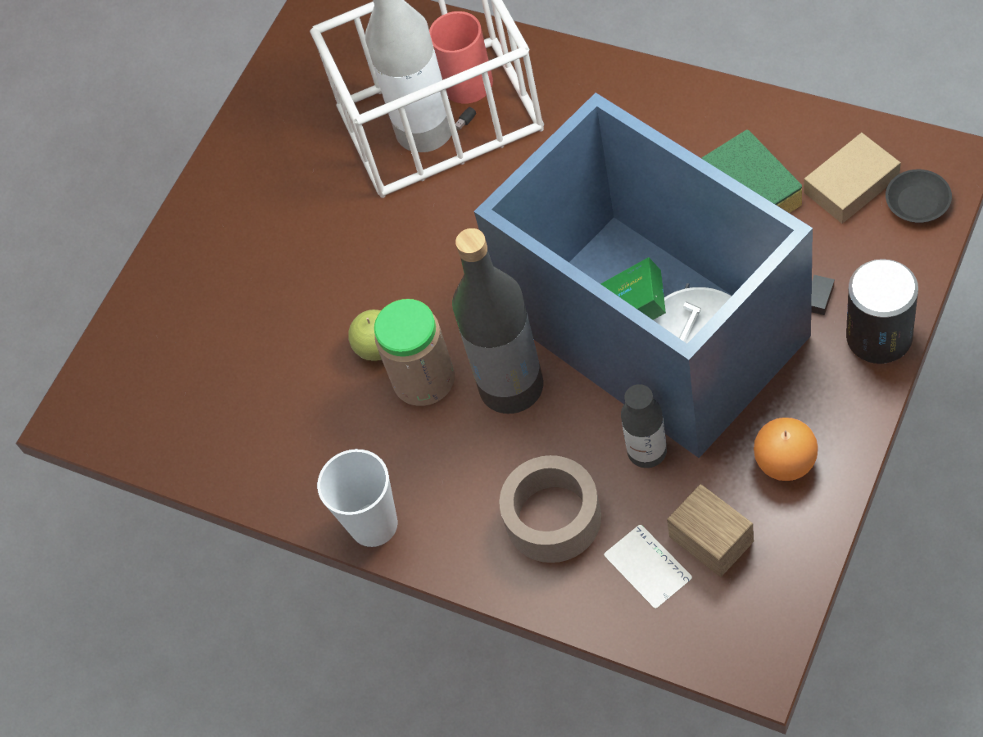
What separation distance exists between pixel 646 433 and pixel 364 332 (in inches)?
14.42

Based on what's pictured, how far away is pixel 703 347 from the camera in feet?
5.89

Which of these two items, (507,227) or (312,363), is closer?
(507,227)

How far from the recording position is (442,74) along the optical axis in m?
2.24

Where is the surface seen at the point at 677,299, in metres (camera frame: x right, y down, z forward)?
(0.215, -0.080, 2.049)

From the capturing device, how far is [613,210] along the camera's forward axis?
213.0cm

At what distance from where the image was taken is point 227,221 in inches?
87.92

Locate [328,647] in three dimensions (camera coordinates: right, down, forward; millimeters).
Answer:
(-248, 426, 2707)

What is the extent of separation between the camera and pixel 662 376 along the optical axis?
6.136 feet

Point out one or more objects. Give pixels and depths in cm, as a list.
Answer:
- plug (465, 118): 224.3 cm
- box (851, 178): 209.1 cm

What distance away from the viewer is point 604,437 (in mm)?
2003

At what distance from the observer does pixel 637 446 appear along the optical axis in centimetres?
193.4

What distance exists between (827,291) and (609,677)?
0.82 meters

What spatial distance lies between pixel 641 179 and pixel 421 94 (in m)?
0.28

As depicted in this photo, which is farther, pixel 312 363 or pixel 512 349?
pixel 312 363

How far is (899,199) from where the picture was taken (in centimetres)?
209.8

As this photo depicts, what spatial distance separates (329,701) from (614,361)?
3.153ft

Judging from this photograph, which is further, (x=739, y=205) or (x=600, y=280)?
(x=600, y=280)
